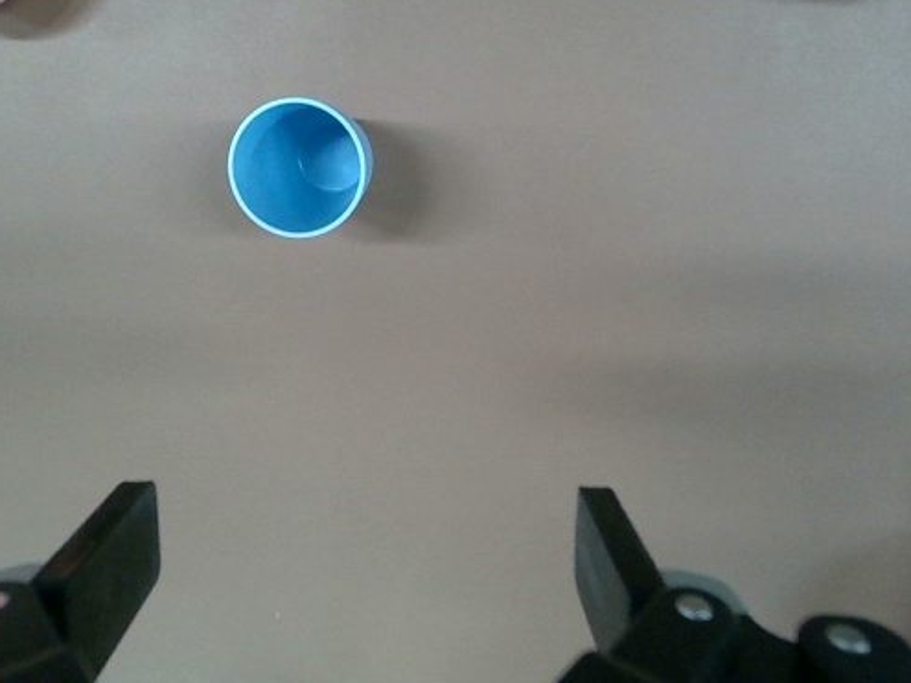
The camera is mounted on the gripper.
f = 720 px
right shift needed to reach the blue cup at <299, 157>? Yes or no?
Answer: no
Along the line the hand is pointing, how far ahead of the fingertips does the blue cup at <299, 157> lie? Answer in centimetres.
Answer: 34.7 cm
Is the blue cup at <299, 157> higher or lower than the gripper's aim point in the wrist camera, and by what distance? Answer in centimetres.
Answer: up: 8.1 cm
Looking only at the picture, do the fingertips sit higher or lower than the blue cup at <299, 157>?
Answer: lower
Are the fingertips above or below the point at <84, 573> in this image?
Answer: above
